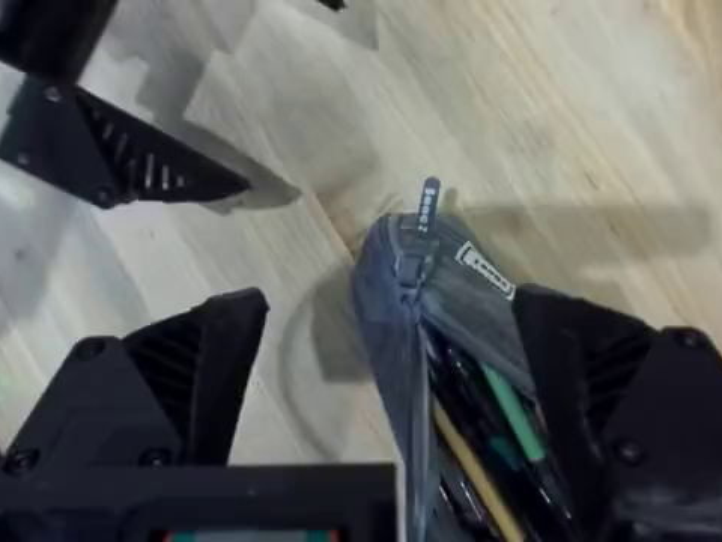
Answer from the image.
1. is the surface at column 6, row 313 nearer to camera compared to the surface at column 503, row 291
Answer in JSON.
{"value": false}
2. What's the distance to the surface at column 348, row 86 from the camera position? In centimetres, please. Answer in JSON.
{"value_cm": 33.9}
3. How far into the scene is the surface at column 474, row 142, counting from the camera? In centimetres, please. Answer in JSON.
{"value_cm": 32.6}
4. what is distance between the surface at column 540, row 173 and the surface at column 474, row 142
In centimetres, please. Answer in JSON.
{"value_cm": 4.3}
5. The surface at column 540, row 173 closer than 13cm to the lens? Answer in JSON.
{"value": false}
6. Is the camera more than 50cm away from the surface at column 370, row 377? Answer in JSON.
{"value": false}
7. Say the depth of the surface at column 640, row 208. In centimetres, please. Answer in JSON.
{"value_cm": 31.0}
